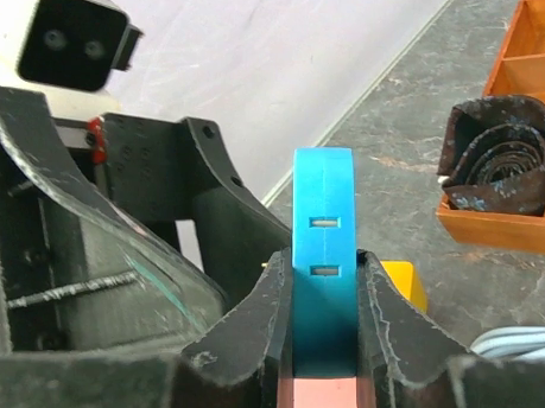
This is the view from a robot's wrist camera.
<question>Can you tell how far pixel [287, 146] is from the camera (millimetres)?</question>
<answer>It's about 712 mm away.</answer>
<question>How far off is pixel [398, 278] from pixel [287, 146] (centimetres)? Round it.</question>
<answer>About 39 cm apart.</answer>
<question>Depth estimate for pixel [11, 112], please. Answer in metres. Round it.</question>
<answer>0.19 m, roughly.</answer>
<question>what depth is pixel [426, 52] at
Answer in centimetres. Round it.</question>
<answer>Maybe 61 cm.</answer>
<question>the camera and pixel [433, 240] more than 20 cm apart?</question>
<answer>yes</answer>
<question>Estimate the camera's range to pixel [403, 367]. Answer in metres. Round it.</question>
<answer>0.07 m.</answer>
